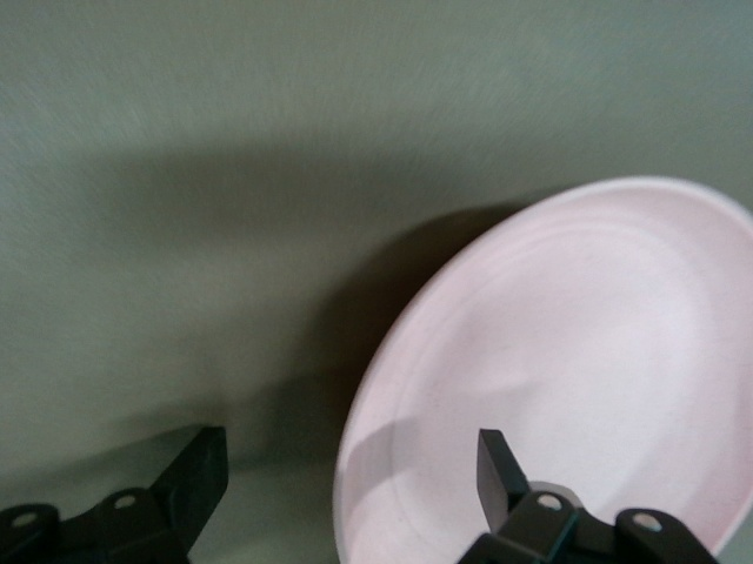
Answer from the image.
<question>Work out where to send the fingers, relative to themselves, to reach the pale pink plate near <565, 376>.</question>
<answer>8.7 centimetres right, 2.3 centimetres up and 2.6 centimetres forward</answer>
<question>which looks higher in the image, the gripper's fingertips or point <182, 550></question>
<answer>the gripper's fingertips</answer>
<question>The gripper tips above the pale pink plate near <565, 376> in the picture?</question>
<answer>no</answer>
